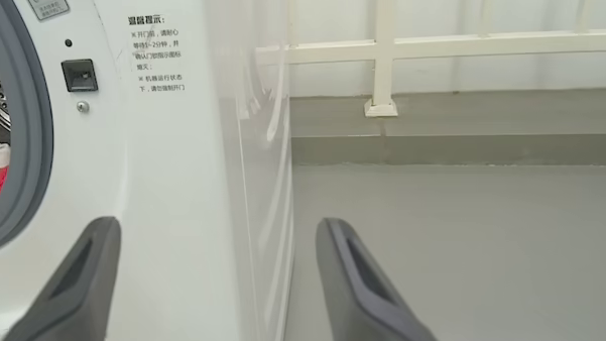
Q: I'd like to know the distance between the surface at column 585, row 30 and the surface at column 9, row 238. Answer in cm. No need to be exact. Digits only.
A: 126
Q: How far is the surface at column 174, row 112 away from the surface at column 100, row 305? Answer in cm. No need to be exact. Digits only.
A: 23
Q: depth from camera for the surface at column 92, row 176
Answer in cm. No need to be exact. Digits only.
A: 34
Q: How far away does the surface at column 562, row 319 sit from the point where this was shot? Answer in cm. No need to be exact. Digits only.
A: 77
